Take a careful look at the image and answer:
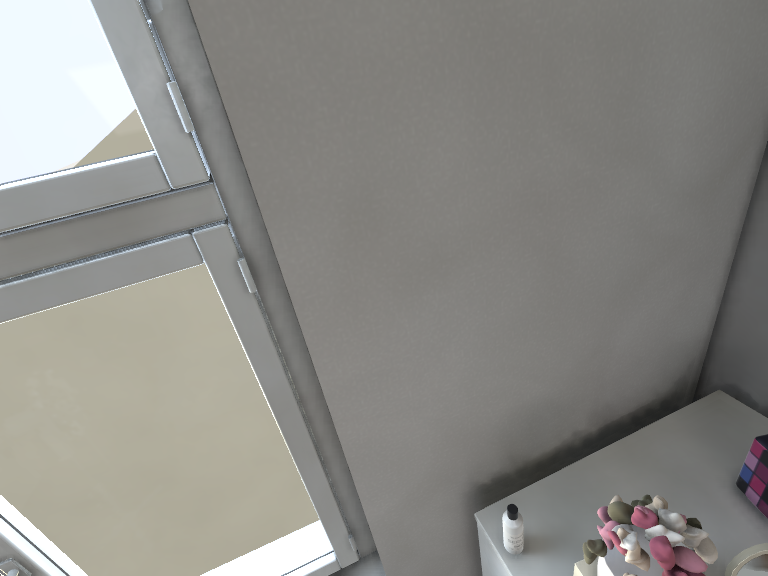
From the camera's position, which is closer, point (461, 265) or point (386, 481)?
point (461, 265)

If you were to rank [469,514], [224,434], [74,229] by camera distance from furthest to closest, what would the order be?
[224,434], [469,514], [74,229]

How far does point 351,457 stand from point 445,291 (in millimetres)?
415

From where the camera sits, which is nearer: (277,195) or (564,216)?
(277,195)

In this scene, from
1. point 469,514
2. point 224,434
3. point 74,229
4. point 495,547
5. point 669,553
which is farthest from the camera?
point 224,434

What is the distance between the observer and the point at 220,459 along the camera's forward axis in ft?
30.604

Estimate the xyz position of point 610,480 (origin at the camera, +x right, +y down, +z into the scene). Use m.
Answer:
(0.555, 0.472, 0.965)

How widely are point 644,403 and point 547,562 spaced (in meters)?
0.602

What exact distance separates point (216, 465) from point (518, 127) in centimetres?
1065.5

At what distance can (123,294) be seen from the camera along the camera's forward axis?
7.080m

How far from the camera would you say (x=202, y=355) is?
808.6 centimetres

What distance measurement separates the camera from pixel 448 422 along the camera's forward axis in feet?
2.979

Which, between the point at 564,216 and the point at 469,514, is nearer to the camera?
the point at 564,216

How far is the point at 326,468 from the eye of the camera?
1.075 meters

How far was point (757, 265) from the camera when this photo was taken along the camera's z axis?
98.4 centimetres

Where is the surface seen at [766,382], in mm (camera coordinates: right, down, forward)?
(1022, 252, 1052)

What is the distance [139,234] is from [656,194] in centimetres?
101.3

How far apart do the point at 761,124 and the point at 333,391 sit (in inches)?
42.41

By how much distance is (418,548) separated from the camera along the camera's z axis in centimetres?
108.4

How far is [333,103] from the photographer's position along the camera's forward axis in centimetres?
54.4

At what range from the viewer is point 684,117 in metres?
0.773

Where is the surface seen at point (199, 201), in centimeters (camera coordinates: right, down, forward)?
(-31.9, -15.0, 68.1)

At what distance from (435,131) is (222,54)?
0.309 metres
